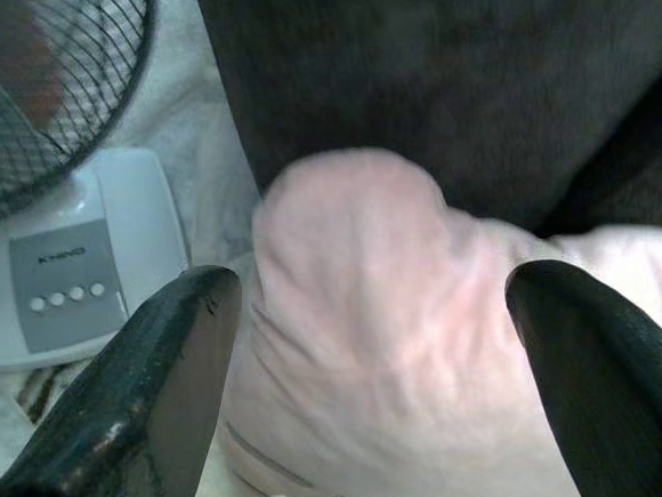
Question: the depth at the surface at (474, 10)? Report lengths in cm.
Answer: Roughly 17.1 cm.

Question: Is the surface at (144, 265) in excess of 20 cm from the lens?
Answer: Yes.

Question: Which one is closer to the lens, the surface at (83, 107) or the surface at (403, 7), in this image?
Answer: The surface at (403, 7).

